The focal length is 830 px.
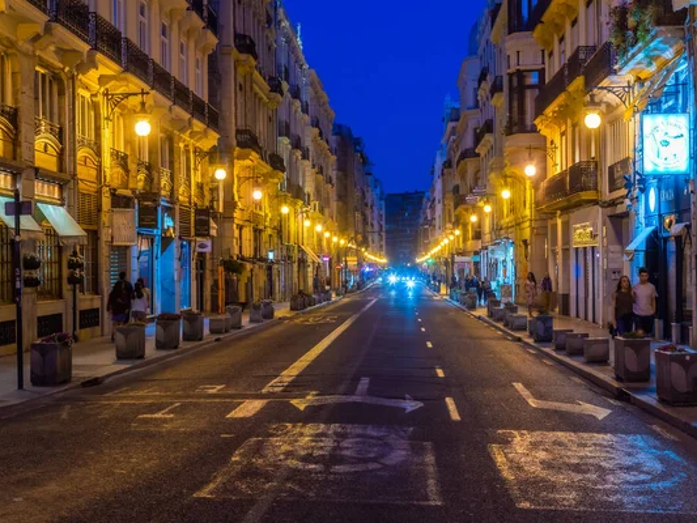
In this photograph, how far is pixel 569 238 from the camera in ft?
111

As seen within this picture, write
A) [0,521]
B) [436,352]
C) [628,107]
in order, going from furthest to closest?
[628,107]
[436,352]
[0,521]

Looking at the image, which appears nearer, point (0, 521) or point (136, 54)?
point (0, 521)

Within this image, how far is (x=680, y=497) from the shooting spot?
6.91m

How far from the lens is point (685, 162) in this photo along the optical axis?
61.2 feet

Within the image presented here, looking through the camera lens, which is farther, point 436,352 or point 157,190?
point 157,190

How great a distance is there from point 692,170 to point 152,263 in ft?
64.5

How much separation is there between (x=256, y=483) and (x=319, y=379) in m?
7.13

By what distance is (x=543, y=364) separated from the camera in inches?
692

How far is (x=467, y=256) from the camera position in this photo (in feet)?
251

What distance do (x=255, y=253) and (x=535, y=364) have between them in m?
31.8

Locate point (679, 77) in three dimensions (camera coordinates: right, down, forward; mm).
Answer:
(8002, -4443, 20125)

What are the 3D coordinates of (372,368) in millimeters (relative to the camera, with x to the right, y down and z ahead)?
(456, 2065, 16139)

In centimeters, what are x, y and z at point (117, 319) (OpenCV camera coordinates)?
(-584, 147, 2104)

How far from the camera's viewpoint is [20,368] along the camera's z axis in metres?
13.2

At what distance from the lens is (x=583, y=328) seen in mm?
26799

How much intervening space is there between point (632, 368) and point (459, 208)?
62.4 metres

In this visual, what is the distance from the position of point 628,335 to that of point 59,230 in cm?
1390

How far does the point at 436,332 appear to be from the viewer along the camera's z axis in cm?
2646

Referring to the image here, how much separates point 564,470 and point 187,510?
3545 millimetres

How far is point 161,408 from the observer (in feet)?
37.8

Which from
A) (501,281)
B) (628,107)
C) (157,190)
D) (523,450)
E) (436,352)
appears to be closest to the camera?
(523,450)

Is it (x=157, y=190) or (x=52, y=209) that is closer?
(x=52, y=209)
